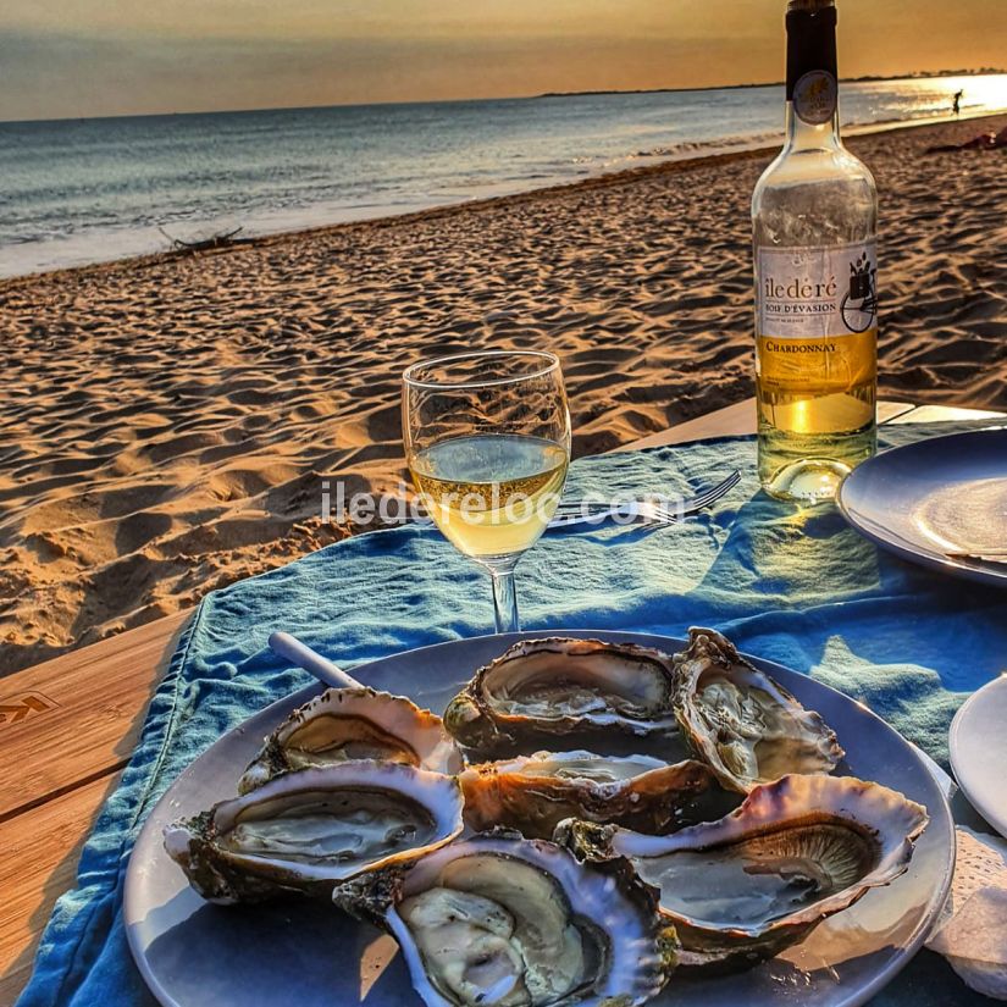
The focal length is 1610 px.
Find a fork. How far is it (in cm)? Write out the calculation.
Position in the image: (642, 508)
Opposite edges: (549, 523), (732, 488)
Span in the image = √((732 - 549)² + (523 - 488)²) = 186 px
Physical span ≈ 10.3 cm
Distance from the camera = focal length · physical span / span in the image = 1610 · 10.3 / 186 = 89.2 cm
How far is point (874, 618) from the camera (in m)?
0.739
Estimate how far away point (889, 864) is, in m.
0.523
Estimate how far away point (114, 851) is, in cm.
61.8
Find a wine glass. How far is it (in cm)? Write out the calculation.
Position in the image: (490, 455)
Opposite edges: (480, 353), (504, 631)
Span in the image = √((504 - 480)² + (631 - 353)²) = 279 px
Physical span ≈ 12.2 cm
Distance from the camera = focal length · physical span / span in the image = 1610 · 12.2 / 279 = 70.4 cm
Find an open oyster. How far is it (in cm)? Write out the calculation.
Position in the image: (765, 864)
Opposite edges: (582, 857), (923, 828)
Span in the image = √((923 - 582)² + (857 - 828)²) = 342 px
Physical span ≈ 11.4 cm
Distance from the camera = focal length · physical span / span in the image = 1610 · 11.4 / 342 = 53.7 cm
